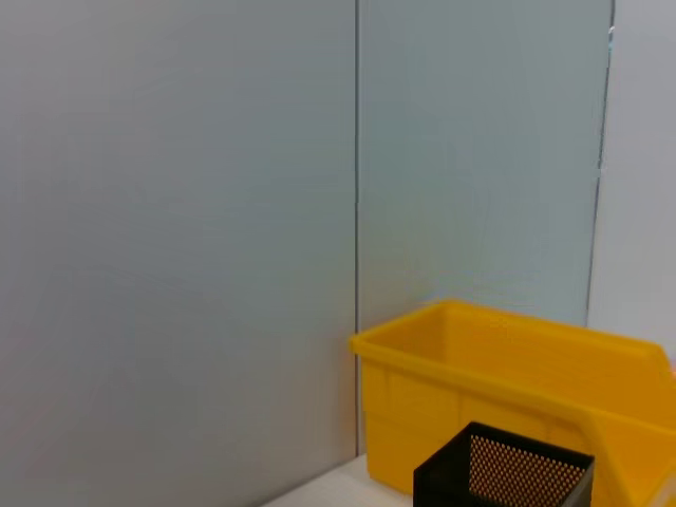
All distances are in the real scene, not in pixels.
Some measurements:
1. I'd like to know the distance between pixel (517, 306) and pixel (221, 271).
Approx. 38.0cm
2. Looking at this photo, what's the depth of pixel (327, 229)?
Approx. 49.2cm
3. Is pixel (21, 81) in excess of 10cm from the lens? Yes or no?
Yes
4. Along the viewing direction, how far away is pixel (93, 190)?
Approx. 37.2cm
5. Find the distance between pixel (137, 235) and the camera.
Approx. 39.3cm
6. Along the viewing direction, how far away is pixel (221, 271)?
Approx. 43.5cm
